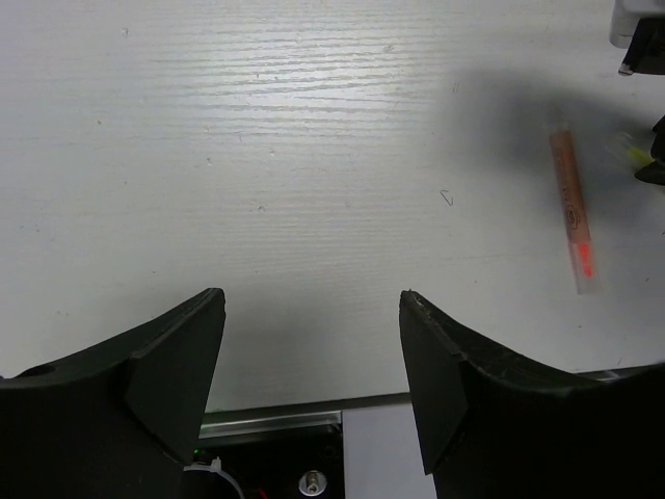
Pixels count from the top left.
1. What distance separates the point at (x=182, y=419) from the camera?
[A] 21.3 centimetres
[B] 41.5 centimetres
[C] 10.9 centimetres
[C]
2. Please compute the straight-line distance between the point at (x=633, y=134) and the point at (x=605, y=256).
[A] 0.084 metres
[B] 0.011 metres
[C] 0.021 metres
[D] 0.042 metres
[A]
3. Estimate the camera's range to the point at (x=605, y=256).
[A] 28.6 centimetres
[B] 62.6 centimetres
[A]
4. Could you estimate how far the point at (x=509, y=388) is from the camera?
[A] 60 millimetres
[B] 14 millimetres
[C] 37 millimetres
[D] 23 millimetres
[A]
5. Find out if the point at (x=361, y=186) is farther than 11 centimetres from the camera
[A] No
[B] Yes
[B]
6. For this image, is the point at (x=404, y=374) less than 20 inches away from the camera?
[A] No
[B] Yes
[B]
